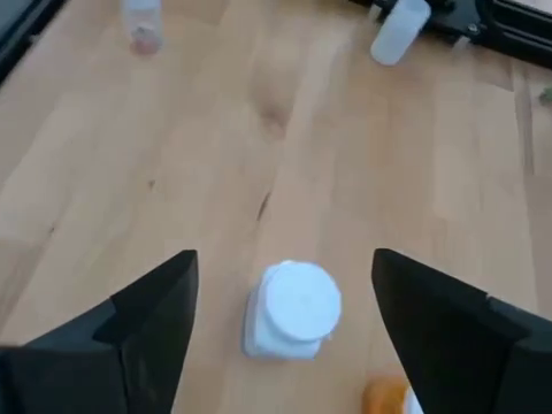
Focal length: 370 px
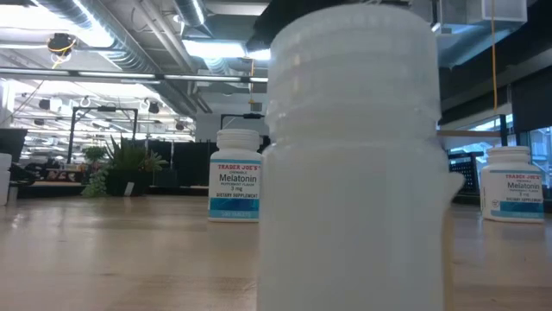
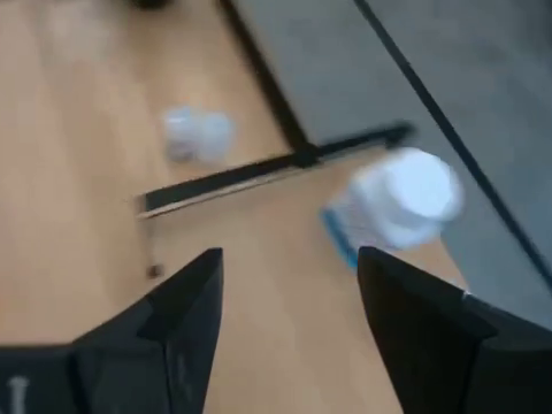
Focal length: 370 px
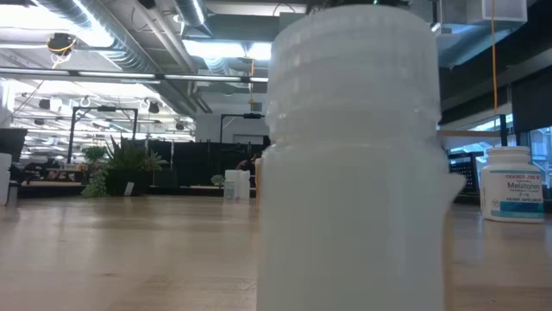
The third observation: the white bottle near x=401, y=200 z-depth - 18.5 centimeters
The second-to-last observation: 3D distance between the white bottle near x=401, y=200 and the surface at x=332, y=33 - 184.8 centimeters
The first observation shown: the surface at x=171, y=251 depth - 26.6 centimeters
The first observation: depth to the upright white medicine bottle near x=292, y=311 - 18.3 centimeters
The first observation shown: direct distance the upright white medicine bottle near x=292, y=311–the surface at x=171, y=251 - 12.0 centimeters
